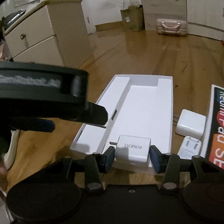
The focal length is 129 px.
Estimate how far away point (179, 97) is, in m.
0.324
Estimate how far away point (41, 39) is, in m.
0.336
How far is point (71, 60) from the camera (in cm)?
48.5
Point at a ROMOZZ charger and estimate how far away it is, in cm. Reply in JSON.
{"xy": [132, 150], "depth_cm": 13.9}
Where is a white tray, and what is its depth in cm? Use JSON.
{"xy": [167, 96], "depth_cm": 27.9}
